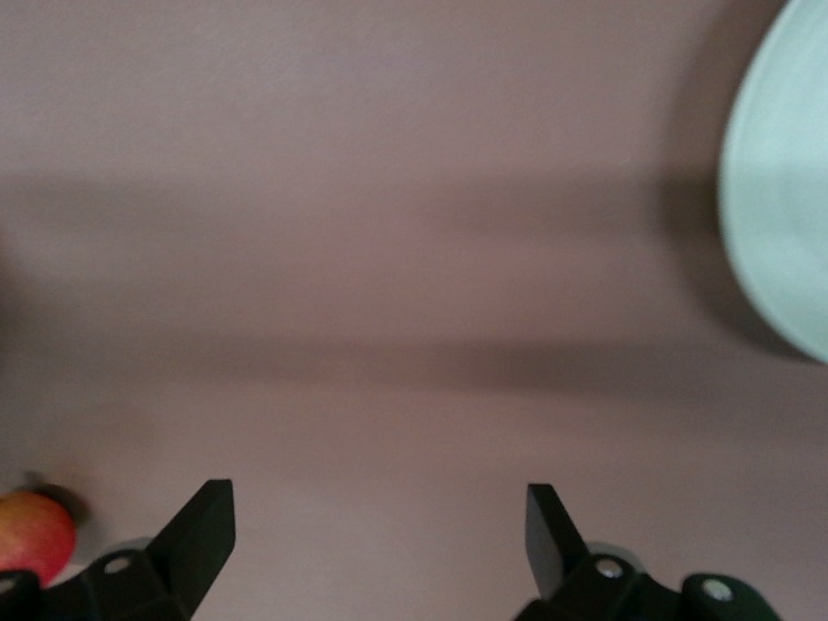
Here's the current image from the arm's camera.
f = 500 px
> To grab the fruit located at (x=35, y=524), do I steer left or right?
left
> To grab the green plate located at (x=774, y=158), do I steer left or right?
right
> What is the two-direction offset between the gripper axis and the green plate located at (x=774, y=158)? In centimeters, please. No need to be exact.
right by 18 cm, up by 12 cm
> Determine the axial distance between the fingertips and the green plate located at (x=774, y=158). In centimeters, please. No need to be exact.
8 cm
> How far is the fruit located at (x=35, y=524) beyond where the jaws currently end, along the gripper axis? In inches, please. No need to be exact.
7 in
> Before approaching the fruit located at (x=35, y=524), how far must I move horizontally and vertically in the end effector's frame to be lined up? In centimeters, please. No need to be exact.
left by 25 cm, down by 11 cm
